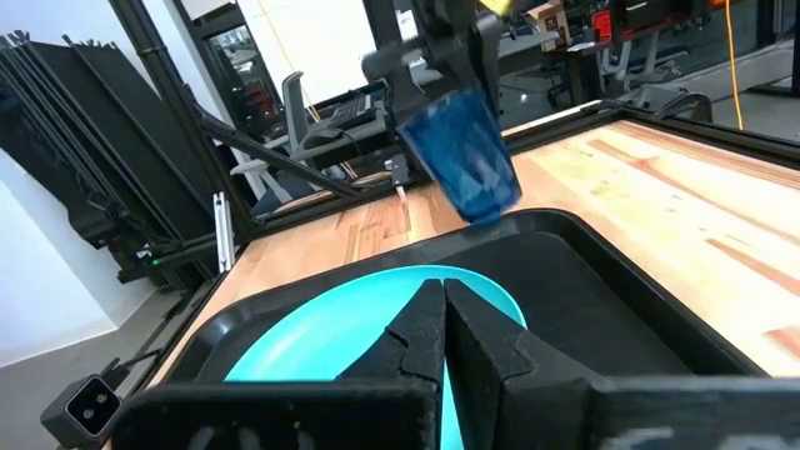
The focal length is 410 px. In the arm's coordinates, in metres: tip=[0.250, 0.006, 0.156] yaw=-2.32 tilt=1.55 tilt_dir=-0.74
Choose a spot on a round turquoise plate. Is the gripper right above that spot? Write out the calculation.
Round turquoise plate: at (315, 343)
Spot straight below the gripper: below the picture
Gap right in the picture: about -0.150 m
Gap up in the picture: about 0.222 m
Picture right, in the arm's axes = (cos(yaw), sin(yaw)) = (cos(-2.32), sin(-2.32)) = (-0.681, -0.732)
Picture up, in the arm's axes = (-sin(yaw), cos(yaw)) = (0.732, -0.681)
Move = gap right * picture right + gap up * picture up = -0.150 * (-0.681, -0.732) + 0.222 * (0.732, -0.681) = (0.265, -0.041) m
Target = tip + move = (0.250, 0.006) + (0.265, -0.041) = (0.515, -0.035) m
Distance to move = sqrt(0.265^2 + (-0.041)^2) = 0.268 m
Lined up (within 0.02 m)? 0.268 >= 0.02, so no
